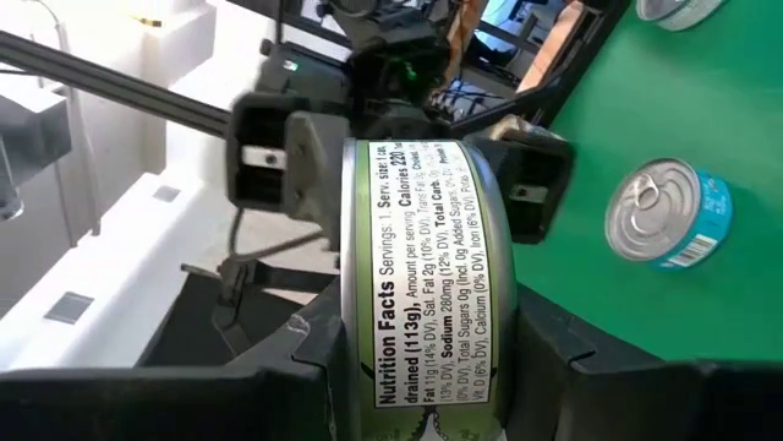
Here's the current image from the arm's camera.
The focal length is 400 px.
Estimate depth: the can at (669, 210). In centimetres, please. 29.1
10 centimeters wide hole, the can at (669, 210) pass or not
True or false? True
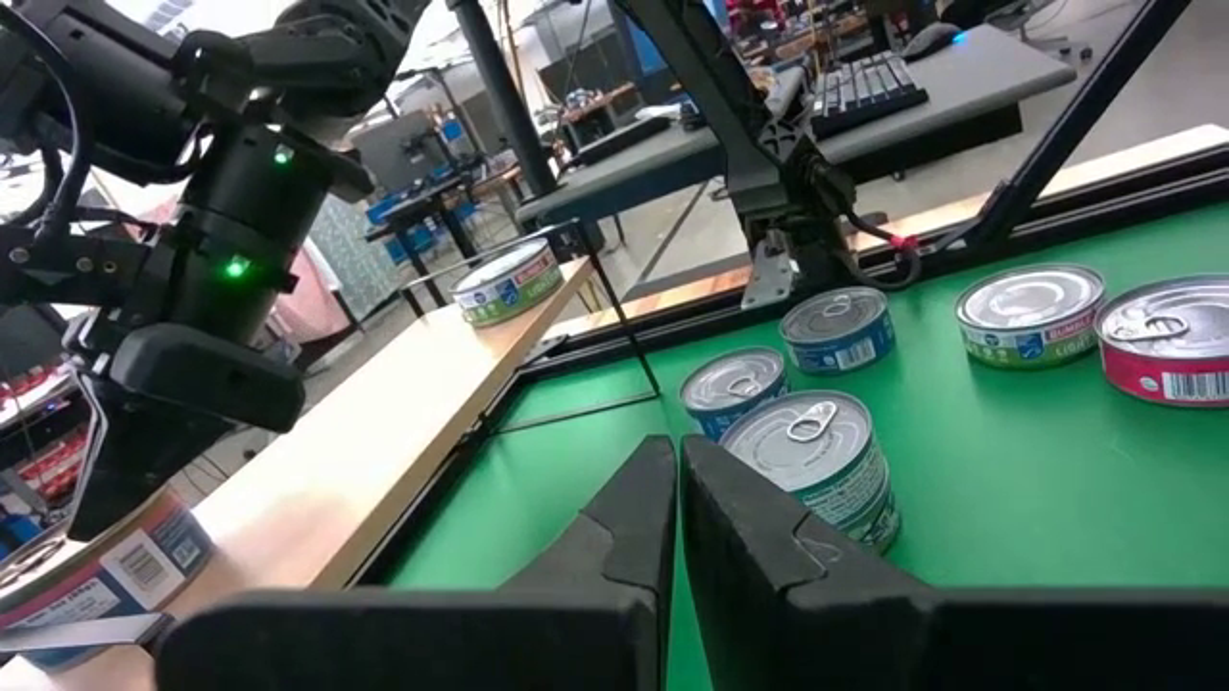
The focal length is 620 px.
Estimate depth: the tin at (1162, 325). In centimetres, please. 33.5
3 centimeters wide hole, the blue-and-red-labelled can at (838, 334) pass or not
True or false? False
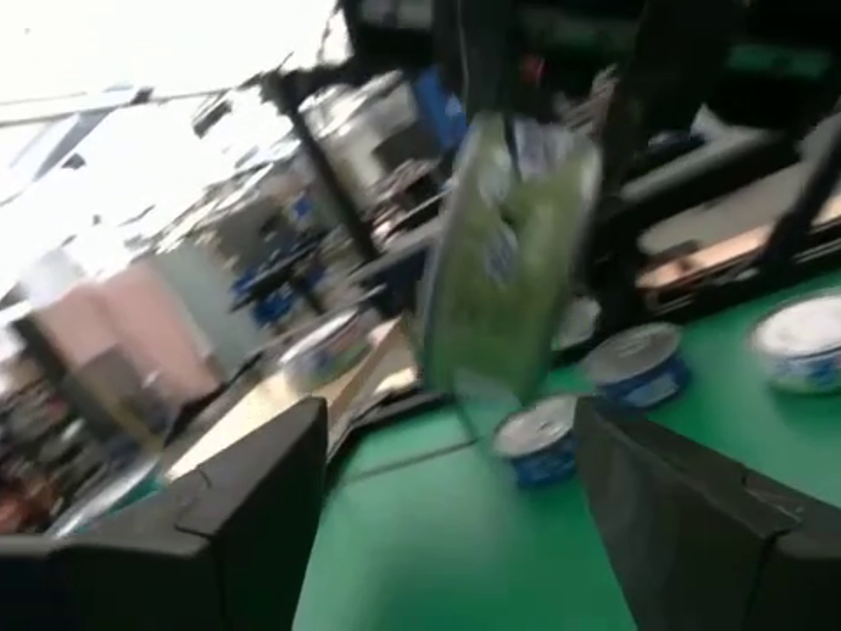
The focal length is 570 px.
Estimate depth: the can at (635, 368). In centimetres, please. 45.8
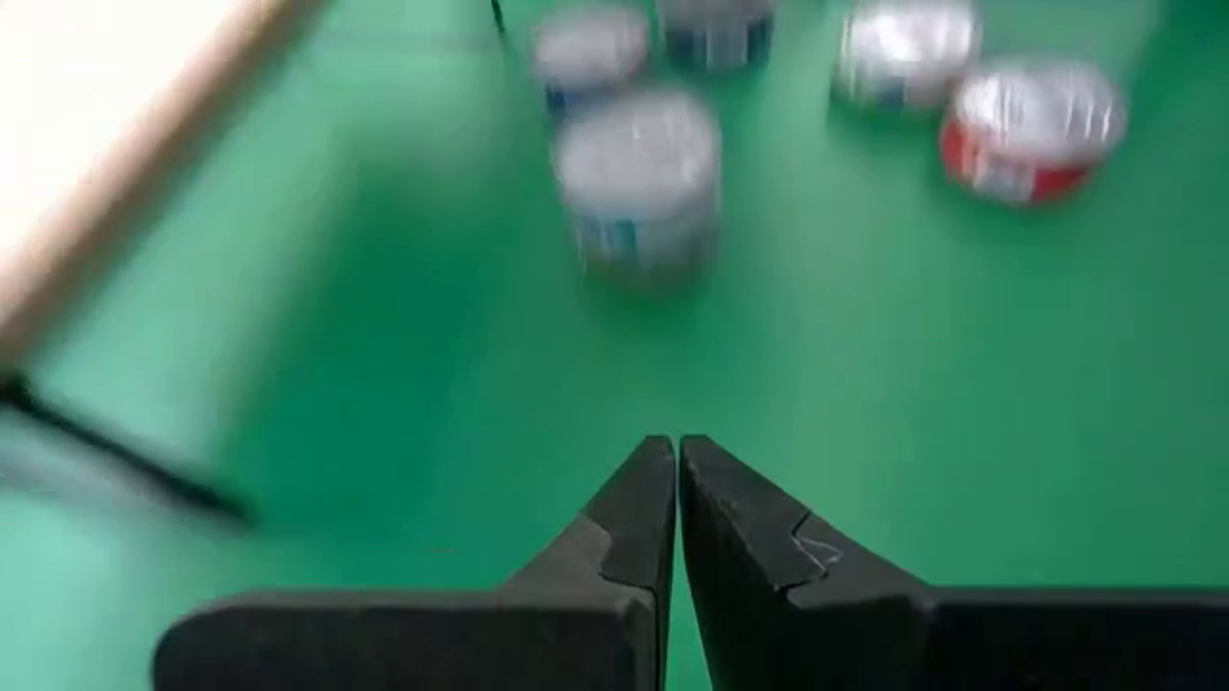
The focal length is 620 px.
Estimate depth: the silver-topped can at (1034, 125). In centimetres, please. 33.6
